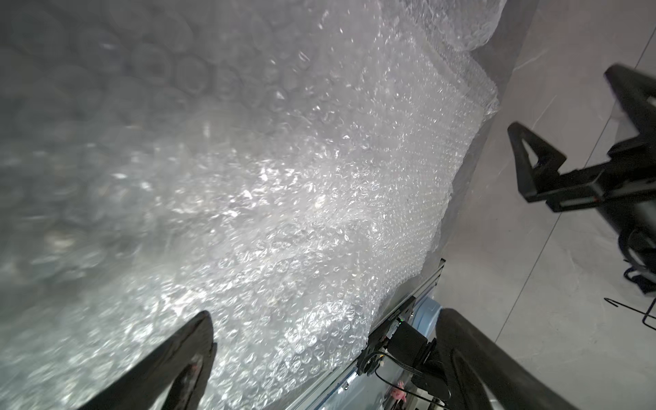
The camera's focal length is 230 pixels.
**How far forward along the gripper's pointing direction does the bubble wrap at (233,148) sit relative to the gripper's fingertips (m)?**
That'd be 0.047 metres.

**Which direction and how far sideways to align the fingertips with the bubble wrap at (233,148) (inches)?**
About 1.8 inches to the left.

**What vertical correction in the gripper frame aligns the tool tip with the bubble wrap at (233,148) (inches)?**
Go 2.3 inches up.

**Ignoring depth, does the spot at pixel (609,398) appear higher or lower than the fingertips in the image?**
In the image, the spot at pixel (609,398) appears lower than the fingertips.

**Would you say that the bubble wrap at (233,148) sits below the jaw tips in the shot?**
No.

